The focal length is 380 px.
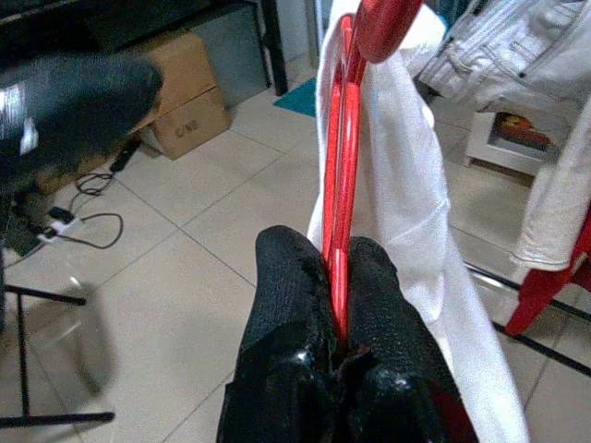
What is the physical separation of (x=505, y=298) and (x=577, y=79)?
64.8 centimetres

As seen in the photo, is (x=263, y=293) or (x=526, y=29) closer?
(x=263, y=293)

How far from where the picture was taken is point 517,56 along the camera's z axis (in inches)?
18.16

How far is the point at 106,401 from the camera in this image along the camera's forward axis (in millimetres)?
880

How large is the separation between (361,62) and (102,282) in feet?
4.100

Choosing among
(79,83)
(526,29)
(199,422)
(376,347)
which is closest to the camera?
(376,347)

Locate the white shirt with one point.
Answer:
(416,212)

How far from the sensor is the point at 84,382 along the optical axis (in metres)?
0.925

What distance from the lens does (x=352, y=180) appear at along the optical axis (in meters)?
0.075

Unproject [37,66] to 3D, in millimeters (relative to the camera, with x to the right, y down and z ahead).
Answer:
(-79, -46, 113)

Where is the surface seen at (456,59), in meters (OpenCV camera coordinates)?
(0.230, -0.224, 0.527)

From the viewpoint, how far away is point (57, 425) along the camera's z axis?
83.9 cm

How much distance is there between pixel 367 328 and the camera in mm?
63

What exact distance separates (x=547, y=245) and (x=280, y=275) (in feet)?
1.878

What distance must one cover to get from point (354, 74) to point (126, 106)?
0.292 ft

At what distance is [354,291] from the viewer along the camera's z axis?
0.071m

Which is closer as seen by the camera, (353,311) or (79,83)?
(353,311)

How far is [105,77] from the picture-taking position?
0.398ft
